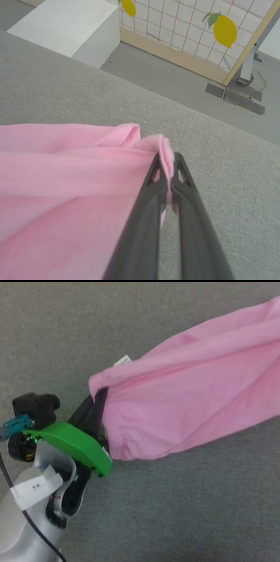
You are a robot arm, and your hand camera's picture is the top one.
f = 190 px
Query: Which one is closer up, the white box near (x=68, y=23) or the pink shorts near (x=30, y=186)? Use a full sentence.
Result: From the camera's viewpoint, the closer of the white box near (x=68, y=23) and the pink shorts near (x=30, y=186) is the pink shorts.
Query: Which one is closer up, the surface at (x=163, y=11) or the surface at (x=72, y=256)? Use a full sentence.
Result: From the camera's viewpoint, the closer of the surface at (x=163, y=11) and the surface at (x=72, y=256) is the surface at (x=72, y=256).
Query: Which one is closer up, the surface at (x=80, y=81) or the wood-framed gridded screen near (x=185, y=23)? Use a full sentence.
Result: From the camera's viewpoint, the closer of the surface at (x=80, y=81) and the wood-framed gridded screen near (x=185, y=23) is the surface at (x=80, y=81).
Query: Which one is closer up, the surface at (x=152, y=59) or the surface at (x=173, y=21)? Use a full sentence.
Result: From the camera's viewpoint, the closer of the surface at (x=152, y=59) and the surface at (x=173, y=21) is the surface at (x=173, y=21).
